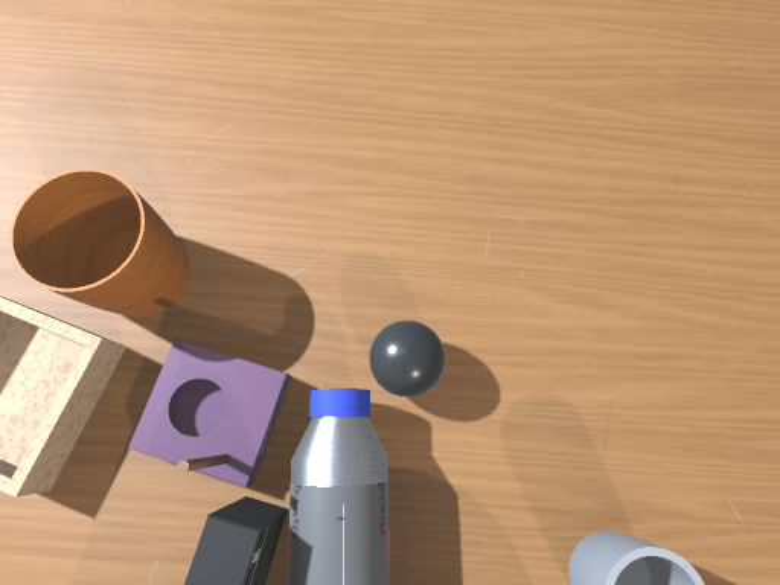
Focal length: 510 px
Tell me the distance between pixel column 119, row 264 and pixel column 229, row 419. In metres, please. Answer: 0.11
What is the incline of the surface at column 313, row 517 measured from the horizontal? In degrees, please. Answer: 26
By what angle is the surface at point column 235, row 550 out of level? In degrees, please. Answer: 0
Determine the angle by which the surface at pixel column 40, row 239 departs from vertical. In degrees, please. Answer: 1
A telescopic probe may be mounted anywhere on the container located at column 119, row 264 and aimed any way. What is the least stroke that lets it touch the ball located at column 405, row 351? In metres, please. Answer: 0.11
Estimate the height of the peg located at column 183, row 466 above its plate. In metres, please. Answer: 0.06
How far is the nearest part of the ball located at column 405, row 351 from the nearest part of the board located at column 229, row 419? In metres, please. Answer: 0.04
